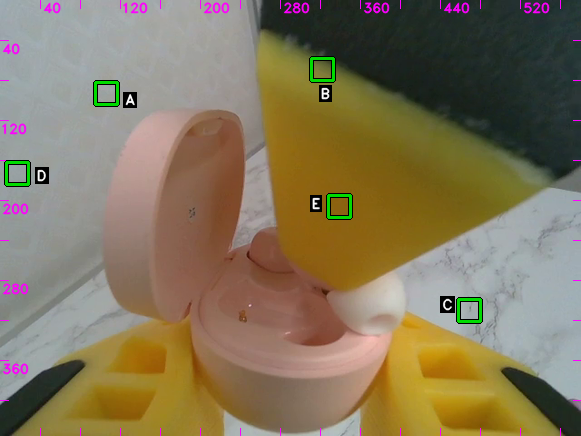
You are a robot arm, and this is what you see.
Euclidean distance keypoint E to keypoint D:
49.3 cm.
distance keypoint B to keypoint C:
40.7 cm.
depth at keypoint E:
4.7 cm.
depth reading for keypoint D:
41.3 cm.
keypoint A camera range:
47.9 cm.
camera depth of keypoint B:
3.7 cm.
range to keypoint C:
37.7 cm.
